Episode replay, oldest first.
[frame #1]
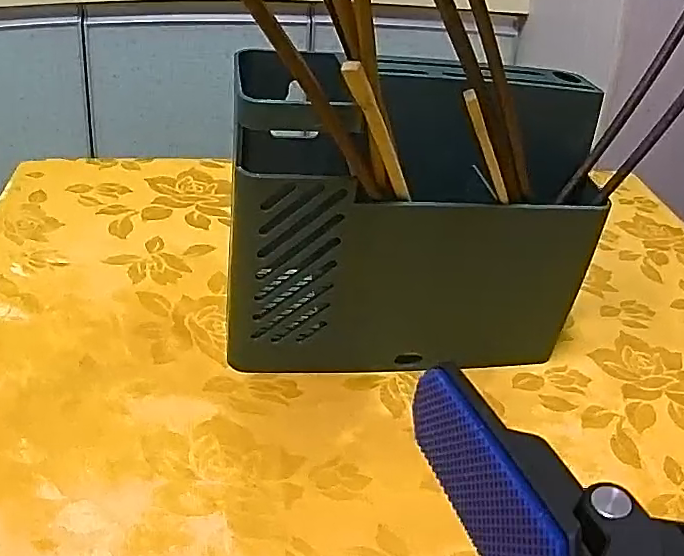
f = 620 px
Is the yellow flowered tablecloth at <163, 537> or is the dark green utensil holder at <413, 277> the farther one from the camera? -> The dark green utensil holder
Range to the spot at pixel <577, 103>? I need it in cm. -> 32.6 centimetres
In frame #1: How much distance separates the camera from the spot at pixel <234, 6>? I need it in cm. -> 88.3 centimetres
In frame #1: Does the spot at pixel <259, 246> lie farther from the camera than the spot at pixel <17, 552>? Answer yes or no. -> Yes
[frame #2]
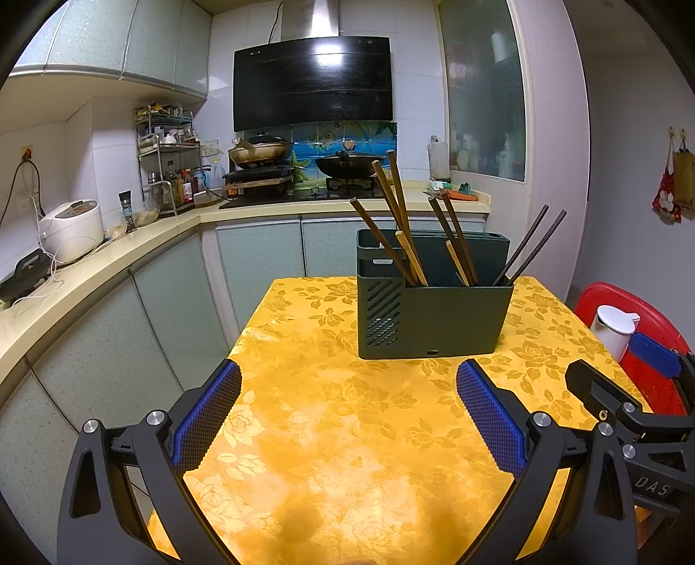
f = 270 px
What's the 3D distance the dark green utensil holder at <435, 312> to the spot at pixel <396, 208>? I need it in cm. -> 14.3 centimetres
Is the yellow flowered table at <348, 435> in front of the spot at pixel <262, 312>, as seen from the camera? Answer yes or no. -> Yes
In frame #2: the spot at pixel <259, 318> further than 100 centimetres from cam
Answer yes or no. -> No
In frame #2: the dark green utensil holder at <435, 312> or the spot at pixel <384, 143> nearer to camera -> The dark green utensil holder at <435, 312>
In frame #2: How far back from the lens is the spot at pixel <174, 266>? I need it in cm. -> 82.2 centimetres
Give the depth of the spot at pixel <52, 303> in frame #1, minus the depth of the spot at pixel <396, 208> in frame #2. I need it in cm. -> 11.2 centimetres
